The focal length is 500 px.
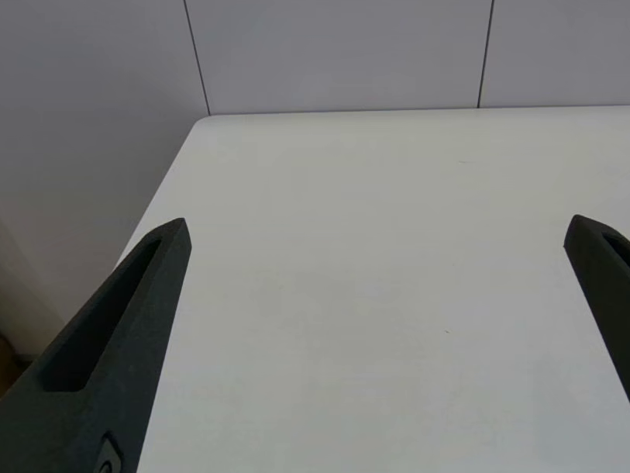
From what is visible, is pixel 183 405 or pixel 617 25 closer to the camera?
pixel 183 405

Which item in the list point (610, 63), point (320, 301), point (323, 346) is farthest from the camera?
point (610, 63)

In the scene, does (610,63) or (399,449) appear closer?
(399,449)

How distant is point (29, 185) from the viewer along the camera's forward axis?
86.8cm

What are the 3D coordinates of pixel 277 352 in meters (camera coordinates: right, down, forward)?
(-0.029, 0.093, 0.400)

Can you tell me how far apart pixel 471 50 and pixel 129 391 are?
687mm

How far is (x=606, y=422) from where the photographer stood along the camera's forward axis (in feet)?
1.07

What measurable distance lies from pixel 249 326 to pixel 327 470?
0.14m

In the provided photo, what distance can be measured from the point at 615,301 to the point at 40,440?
0.339 ft

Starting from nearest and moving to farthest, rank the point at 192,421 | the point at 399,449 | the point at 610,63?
the point at 399,449, the point at 192,421, the point at 610,63

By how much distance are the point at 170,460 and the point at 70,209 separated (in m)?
0.68

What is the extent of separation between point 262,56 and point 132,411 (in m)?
0.67

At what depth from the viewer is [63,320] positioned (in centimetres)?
110.7

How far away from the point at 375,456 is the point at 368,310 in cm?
13.1

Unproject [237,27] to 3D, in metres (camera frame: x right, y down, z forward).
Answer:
(-0.100, -0.274, 0.674)

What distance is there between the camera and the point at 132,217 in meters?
0.89

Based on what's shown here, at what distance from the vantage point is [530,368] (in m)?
0.37

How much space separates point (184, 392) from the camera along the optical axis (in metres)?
0.38

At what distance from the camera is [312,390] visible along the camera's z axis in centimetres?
37.0

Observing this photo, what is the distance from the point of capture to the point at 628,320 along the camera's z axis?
0.09 meters

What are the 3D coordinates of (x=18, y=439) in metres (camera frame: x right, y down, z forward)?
(-0.039, 0.027, 0.068)

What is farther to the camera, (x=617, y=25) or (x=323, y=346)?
(x=617, y=25)

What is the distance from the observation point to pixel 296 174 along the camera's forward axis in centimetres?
60.7
